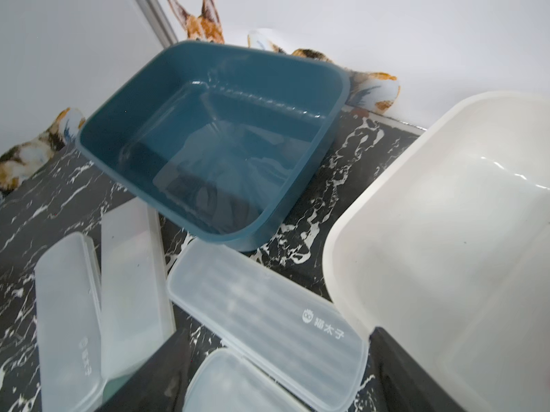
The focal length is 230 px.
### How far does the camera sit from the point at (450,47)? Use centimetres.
Maybe 24.3 centimetres.

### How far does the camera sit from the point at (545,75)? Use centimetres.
Maybe 21.0 centimetres.

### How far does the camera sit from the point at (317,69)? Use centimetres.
Maybe 28.6 centimetres.

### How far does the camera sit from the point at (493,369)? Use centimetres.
Maybe 16.7 centimetres.

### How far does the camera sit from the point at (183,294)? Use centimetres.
Maybe 25.4 centimetres.

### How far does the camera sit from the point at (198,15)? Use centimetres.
Maybe 47.1 centimetres.

